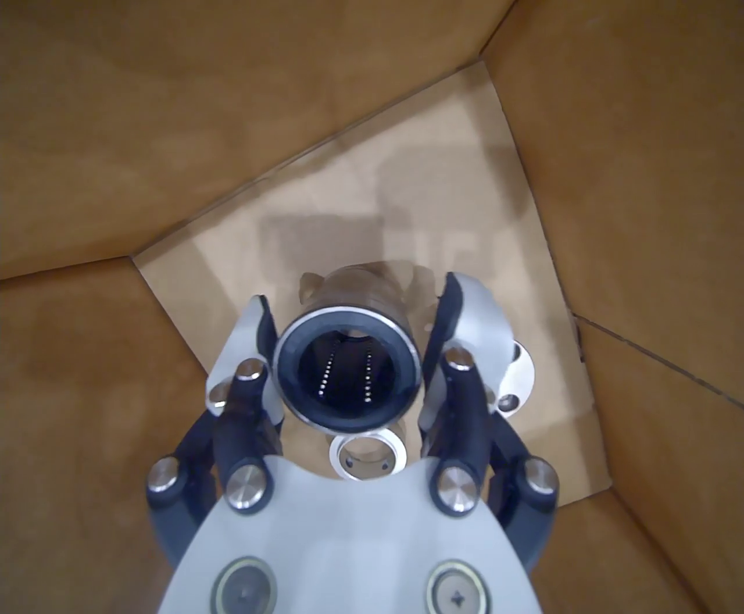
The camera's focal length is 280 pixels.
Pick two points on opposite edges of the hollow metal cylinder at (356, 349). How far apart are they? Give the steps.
Real span ≈ 4.8 cm
Edge pixels: (273, 371), (411, 335)
Span in the image = √((411 − 273)² + (371 − 335)²) = 143 px
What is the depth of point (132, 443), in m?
0.121
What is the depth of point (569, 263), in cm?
13.7
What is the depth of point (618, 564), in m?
0.144
